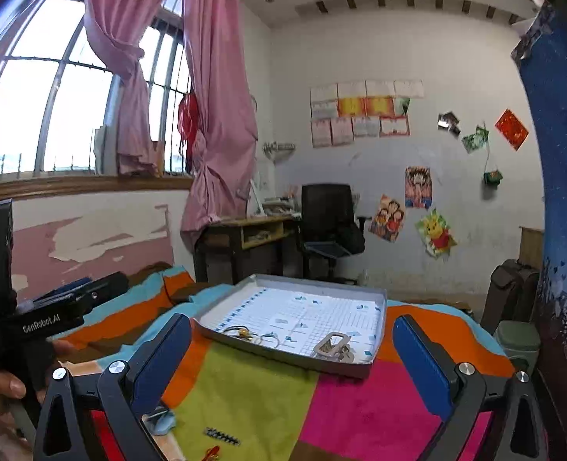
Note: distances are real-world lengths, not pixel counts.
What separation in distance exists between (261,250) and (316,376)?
1903 mm

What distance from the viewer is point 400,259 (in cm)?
195.5

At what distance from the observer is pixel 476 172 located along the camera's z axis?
5.080 feet

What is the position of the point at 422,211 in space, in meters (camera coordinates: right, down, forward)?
(1.210, -0.186, 1.828)

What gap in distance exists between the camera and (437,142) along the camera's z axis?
169.4 cm

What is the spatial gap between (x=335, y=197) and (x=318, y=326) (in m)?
1.697

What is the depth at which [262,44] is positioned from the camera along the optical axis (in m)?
2.162

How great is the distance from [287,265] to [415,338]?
2.393 meters

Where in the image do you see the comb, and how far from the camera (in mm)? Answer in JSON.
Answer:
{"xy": [222, 436], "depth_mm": 250}

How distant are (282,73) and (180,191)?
1884 mm

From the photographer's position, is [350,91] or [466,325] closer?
[466,325]

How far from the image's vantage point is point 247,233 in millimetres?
1401

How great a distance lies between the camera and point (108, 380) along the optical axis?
50 mm

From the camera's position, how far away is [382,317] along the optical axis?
0.399m

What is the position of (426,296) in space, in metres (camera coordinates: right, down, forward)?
(1.307, 0.584, 1.843)

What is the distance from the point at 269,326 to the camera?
1.425ft

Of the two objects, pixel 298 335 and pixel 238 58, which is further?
pixel 238 58

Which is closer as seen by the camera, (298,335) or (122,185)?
(298,335)
